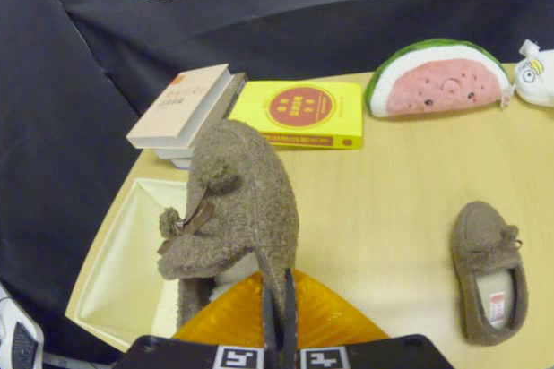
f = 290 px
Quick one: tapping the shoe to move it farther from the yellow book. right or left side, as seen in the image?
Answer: left
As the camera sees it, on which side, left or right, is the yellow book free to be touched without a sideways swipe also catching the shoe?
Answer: left
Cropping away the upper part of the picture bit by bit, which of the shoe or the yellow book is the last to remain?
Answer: the shoe
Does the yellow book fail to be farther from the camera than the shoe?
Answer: no
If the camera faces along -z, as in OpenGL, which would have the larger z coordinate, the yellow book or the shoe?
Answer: the shoe
